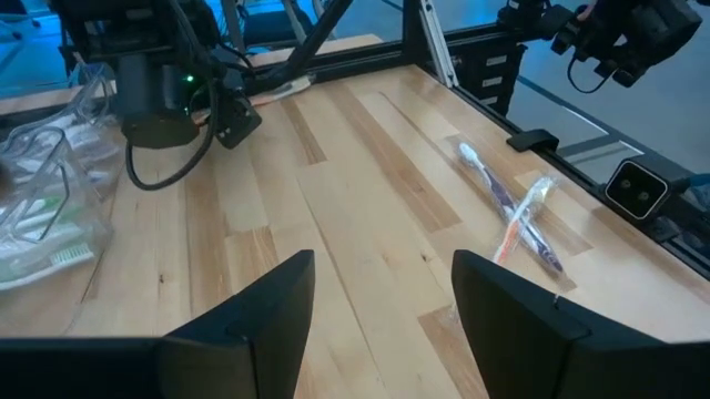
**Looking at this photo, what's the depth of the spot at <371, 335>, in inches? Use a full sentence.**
The spot at <371, 335> lies at roughly 10.7 inches from the camera.

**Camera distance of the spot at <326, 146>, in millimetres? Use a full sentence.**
Relative to the camera, the spot at <326, 146> sits at a depth of 460 millimetres.

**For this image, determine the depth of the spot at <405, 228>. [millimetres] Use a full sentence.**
Measured from the camera, the spot at <405, 228> is 348 millimetres away.

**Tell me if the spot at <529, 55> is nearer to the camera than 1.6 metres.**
nope

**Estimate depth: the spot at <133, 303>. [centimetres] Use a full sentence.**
Relative to the camera, the spot at <133, 303> sits at a depth of 30.1 centimetres.

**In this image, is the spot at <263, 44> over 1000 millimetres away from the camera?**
yep

